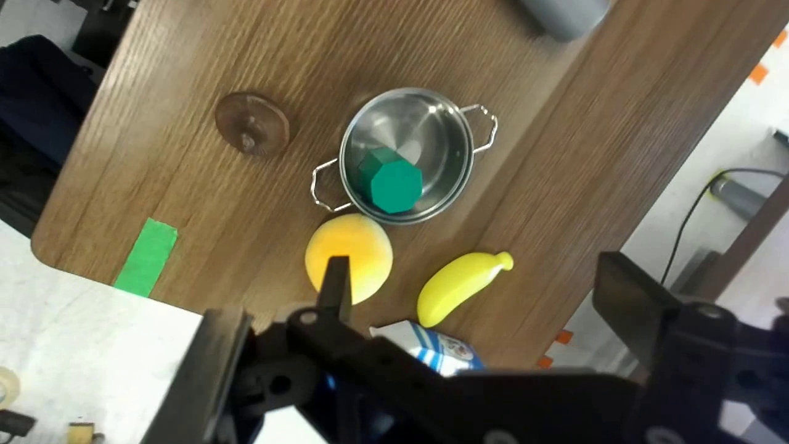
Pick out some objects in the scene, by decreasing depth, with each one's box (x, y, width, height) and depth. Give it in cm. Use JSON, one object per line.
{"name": "gray cylinder", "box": [709, 176, 58, 45], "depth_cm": 132.5}
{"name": "yellow banana", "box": [417, 252, 96, 75], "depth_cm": 37.3}
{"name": "silver metal pot", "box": [311, 88, 187, 136], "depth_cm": 33.2}
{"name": "green tape strip", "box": [114, 218, 64, 79], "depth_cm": 31.6}
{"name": "green hexagonal block", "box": [358, 147, 64, 66], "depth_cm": 29.8}
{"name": "brown wooden disc", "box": [215, 92, 75, 64], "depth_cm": 27.7}

